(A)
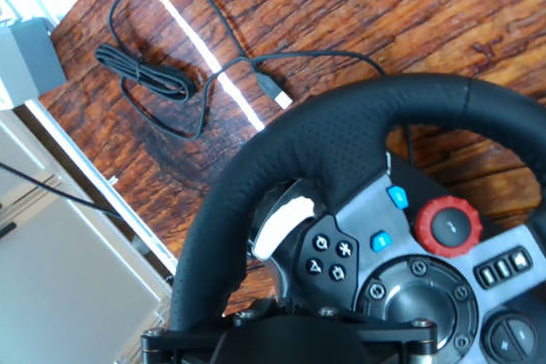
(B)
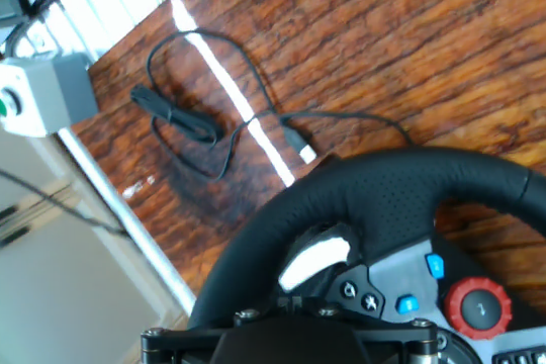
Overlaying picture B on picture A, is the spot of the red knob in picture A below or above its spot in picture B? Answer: above
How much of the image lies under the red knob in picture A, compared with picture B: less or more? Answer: more
